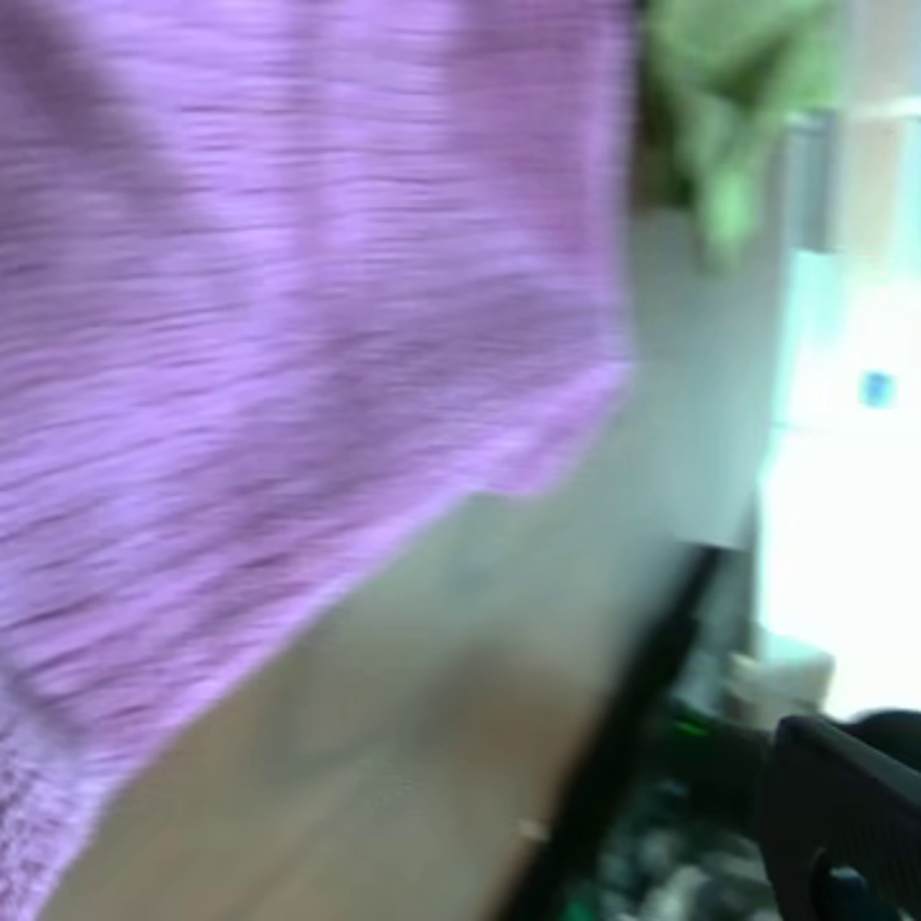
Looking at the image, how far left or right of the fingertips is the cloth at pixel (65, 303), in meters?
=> Left by 0.047 m
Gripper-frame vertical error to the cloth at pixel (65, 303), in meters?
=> Up by 0.035 m
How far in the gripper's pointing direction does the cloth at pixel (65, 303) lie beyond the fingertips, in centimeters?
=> 6.5 cm
